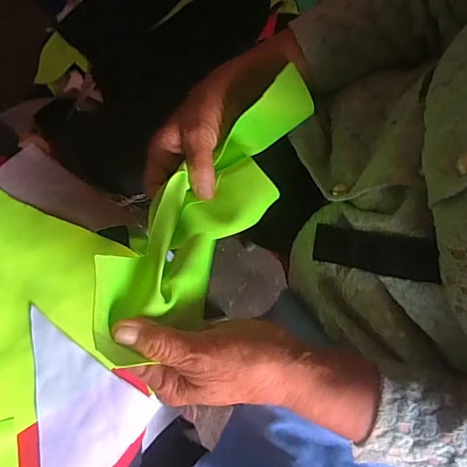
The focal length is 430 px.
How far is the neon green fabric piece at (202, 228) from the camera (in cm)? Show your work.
Edge pixels: (314, 106), (93, 338)
True size ≈ 24.2 cm
Size in pixels = √((314 − 93)² + (338 − 106)²) = 320 px
Depth = focal length × true size ÷ size in pixels = 430 × 24.2 ÷ 320 = 32.5 cm
